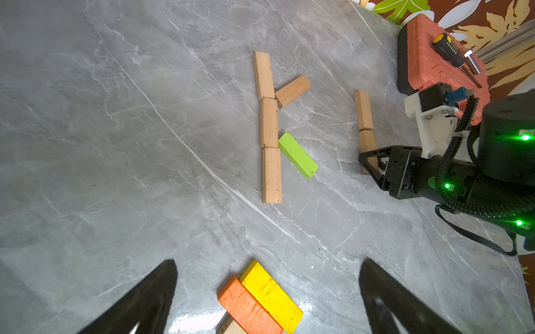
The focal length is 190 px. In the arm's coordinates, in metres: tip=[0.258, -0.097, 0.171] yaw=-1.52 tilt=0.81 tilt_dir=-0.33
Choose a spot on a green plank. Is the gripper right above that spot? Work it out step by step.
Green plank: at (298, 154)
Going straight down, the gripper lands at: (220, 240)
Offset right in the image ≈ 0.111 m
Offset up in the image ≈ 0.116 m
Image right, in the arm's axes = (cos(yaw), sin(yaw)) = (cos(-1.52), sin(-1.52)) = (0.051, -0.999)
Image up, in the arm's axes = (-sin(yaw), cos(yaw)) = (0.999, 0.051)
Move = offset right × image right + offset up × image up = 0.111 × (0.051, -0.999) + 0.116 × (0.999, 0.051) = (0.122, -0.105) m
Target = tip + move = (0.258, -0.097) + (0.122, -0.105) = (0.380, -0.202) m
Distance to move = √(0.122² + (-0.105)²) = 0.161 m
Lined up (within 0.02 m)? 0.161 ≥ 0.02, so no
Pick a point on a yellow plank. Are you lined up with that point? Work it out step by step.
Yellow plank: at (272, 295)
Going straight down, the gripper lands at: (220, 240)
Offset right in the image ≈ 0.065 m
Offset up in the image ≈ -0.061 m
Image right, in the arm's axes = (cos(yaw), sin(yaw)) = (cos(-1.52), sin(-1.52)) = (0.051, -0.999)
Image up, in the arm's axes = (-sin(yaw), cos(yaw)) = (0.999, 0.051)
Move = offset right × image right + offset up × image up = 0.065 × (0.051, -0.999) + (-0.061) × (0.999, 0.051) = (-0.058, -0.068) m
Target = tip + move = (0.258, -0.097) + (-0.058, -0.068) = (0.200, -0.165) m
Distance to move = √((-0.058)² + (-0.068)²) = 0.089 m
Lined up (within 0.02 m)? 0.089 ≥ 0.02, so no
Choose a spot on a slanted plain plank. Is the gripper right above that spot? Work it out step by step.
Slanted plain plank: at (292, 90)
Going straight down, the gripper lands at: (220, 240)
Offset right in the image ≈ 0.102 m
Offset up in the image ≈ 0.221 m
Image right, in the arm's axes = (cos(yaw), sin(yaw)) = (cos(-1.52), sin(-1.52)) = (0.051, -0.999)
Image up, in the arm's axes = (-sin(yaw), cos(yaw)) = (0.999, 0.051)
Move = offset right × image right + offset up × image up = 0.102 × (0.051, -0.999) + 0.221 × (0.999, 0.051) = (0.226, -0.091) m
Target = tip + move = (0.258, -0.097) + (0.226, -0.091) = (0.484, -0.188) m
Distance to move = √(0.226² + (-0.091)²) = 0.244 m
Lined up (within 0.02 m)? 0.244 ≥ 0.02, so no
